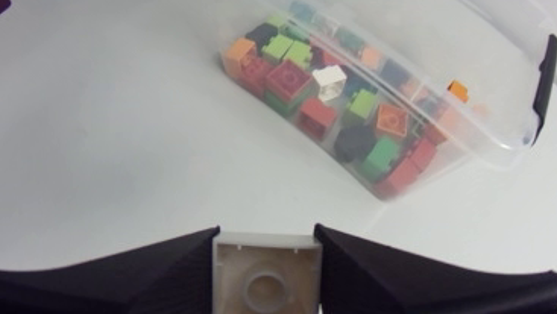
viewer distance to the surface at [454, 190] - 332 mm.
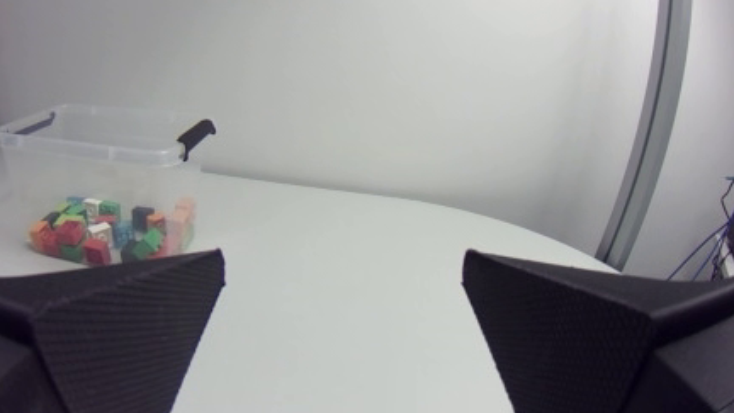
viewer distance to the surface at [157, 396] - 73 mm.
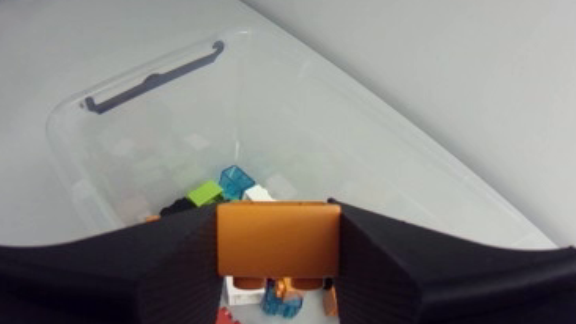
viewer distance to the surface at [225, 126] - 331 mm.
